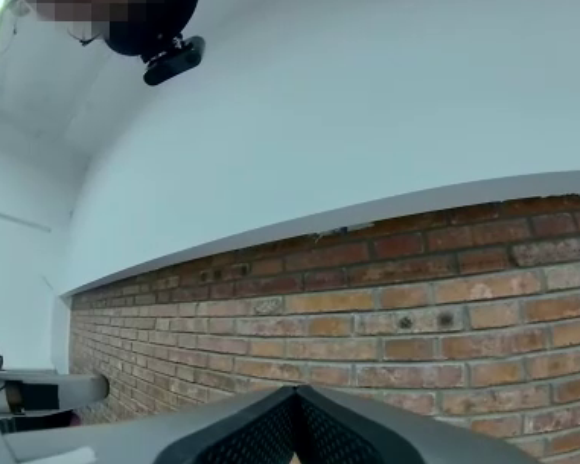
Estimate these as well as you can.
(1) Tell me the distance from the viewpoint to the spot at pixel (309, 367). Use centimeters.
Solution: Approximately 48.4 centimeters
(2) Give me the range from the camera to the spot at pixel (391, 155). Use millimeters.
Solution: Approximately 417 millimeters
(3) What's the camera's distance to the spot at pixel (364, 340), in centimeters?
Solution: Approximately 45.0 centimeters
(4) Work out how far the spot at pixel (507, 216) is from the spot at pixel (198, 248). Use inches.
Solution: Approximately 30.7 inches
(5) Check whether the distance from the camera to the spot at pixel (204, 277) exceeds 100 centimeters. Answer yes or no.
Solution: No
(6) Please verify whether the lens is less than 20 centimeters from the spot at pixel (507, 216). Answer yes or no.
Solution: No
